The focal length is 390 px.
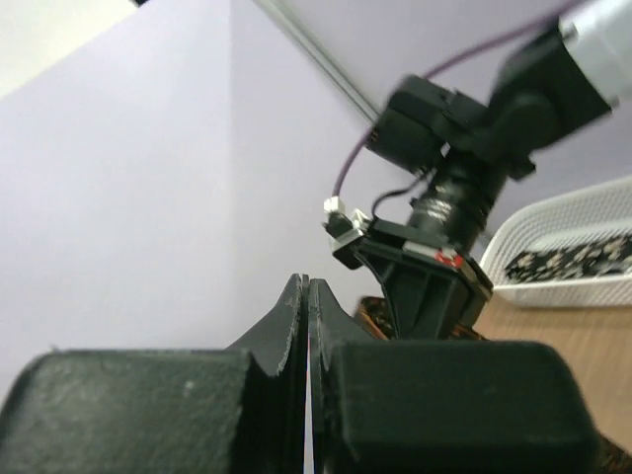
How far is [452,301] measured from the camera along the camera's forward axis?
0.263 meters

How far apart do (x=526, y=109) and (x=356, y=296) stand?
24.44 inches

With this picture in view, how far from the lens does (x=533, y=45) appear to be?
0.252m

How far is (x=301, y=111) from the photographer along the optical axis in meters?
0.844

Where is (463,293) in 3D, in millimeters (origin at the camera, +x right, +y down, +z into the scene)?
(102, 38, 270)

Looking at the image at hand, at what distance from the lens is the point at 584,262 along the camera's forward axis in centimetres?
69.0

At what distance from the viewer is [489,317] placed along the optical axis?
2.650ft

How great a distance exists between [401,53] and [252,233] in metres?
0.458

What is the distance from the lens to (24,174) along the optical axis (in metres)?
0.614

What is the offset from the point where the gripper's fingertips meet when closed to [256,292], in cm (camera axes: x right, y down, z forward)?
(-11.3, 8.4, 59.2)

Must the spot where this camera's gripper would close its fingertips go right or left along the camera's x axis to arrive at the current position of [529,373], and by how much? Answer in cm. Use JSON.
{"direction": "right", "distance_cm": 2.2}

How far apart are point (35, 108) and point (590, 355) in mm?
965

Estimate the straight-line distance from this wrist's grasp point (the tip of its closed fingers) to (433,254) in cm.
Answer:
15.0

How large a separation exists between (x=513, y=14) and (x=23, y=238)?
83.9 cm

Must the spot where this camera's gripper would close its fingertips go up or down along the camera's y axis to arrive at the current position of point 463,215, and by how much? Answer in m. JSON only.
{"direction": "up", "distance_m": 0.036}

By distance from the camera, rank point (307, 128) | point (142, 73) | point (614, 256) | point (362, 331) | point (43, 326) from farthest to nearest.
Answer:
point (307, 128), point (142, 73), point (614, 256), point (43, 326), point (362, 331)

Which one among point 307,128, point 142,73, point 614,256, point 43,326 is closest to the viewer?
point 43,326

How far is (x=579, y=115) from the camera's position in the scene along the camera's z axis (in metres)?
0.242

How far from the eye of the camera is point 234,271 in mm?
730

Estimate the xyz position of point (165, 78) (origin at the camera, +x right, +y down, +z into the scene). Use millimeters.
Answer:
(-289, -306, 733)

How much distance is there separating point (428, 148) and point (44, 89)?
26.30 inches

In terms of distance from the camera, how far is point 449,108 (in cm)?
29.6

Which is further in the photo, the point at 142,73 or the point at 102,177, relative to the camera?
the point at 142,73

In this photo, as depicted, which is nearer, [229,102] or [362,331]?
[362,331]

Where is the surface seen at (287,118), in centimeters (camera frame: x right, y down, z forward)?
(-6.2, -25.9, 82.8)

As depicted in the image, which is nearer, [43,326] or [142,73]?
[43,326]

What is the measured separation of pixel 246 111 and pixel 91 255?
1.311ft
